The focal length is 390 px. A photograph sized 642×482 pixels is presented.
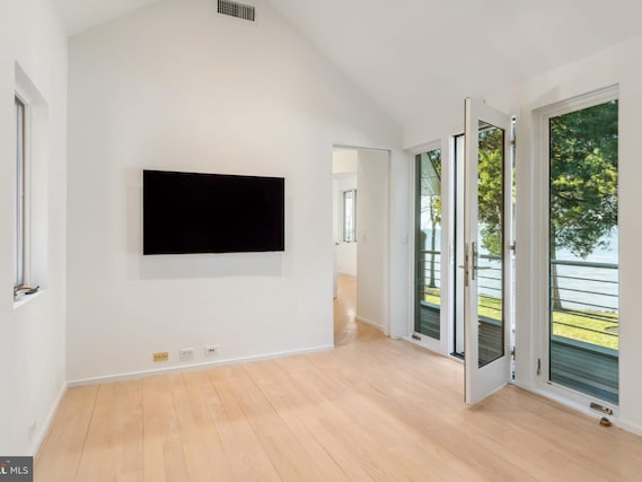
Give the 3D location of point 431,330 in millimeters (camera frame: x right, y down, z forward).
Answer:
(1276, 1029, 4498)

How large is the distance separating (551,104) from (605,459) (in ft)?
8.08

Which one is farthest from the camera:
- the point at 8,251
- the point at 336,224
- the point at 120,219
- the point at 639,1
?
the point at 336,224

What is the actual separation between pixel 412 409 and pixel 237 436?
4.18 feet

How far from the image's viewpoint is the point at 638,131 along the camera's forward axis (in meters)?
2.52

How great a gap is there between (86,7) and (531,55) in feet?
11.2

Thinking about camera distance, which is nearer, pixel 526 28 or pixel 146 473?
pixel 146 473

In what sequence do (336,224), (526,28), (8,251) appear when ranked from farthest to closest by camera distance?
(336,224), (526,28), (8,251)

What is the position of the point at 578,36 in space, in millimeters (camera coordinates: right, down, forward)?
(1746, -1386, 2658)

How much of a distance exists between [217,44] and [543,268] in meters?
3.57

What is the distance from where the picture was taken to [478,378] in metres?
3.01

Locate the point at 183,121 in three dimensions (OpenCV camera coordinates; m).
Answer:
(-1.28, -1.11, 3.60)

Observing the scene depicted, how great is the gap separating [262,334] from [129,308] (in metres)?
1.28

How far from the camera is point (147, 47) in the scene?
3.46 meters

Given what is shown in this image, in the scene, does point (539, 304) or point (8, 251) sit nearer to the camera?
point (8, 251)

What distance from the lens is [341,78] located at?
14.2 ft

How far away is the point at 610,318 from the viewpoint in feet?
9.34

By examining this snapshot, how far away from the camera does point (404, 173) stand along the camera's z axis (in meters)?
4.75

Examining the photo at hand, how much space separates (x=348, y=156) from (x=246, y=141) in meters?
3.97

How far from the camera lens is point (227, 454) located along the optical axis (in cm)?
229

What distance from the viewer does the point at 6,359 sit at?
1.77m

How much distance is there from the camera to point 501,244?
11.0 ft

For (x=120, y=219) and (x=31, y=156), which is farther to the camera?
(x=120, y=219)
